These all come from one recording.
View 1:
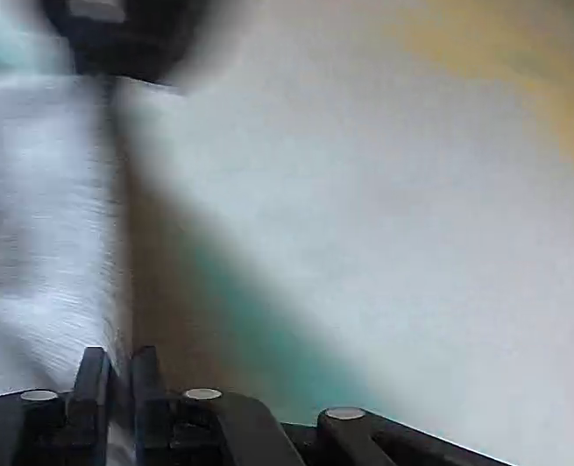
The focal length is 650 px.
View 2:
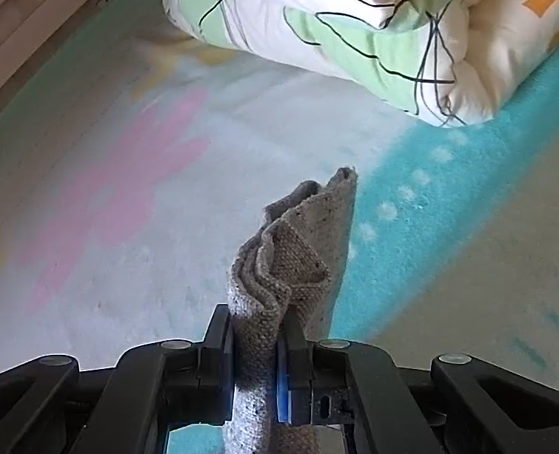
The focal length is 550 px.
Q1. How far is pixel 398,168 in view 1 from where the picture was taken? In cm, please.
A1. 29.9

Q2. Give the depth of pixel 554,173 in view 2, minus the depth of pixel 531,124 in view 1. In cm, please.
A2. -10.8

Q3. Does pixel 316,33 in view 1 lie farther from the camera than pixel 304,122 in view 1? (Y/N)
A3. Y

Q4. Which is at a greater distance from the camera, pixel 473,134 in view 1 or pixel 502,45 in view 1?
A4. pixel 502,45 in view 1

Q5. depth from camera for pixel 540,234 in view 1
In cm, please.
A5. 32.9

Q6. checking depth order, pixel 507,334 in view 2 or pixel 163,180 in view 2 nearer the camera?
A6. pixel 507,334 in view 2

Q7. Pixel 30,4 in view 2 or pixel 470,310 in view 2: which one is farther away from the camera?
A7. pixel 30,4 in view 2

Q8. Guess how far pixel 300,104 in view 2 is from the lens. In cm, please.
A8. 50.0

